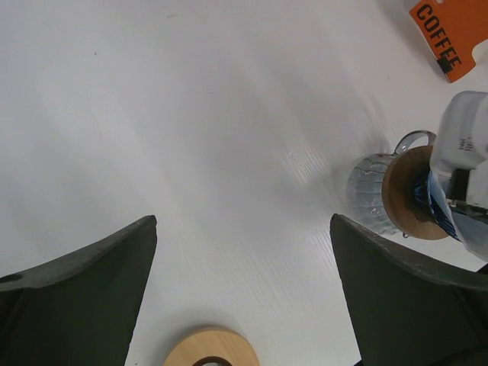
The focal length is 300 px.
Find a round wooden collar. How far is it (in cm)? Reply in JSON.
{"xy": [417, 224], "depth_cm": 29.8}
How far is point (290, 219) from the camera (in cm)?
39.4
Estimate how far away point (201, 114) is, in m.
0.38
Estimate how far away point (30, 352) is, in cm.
6.6
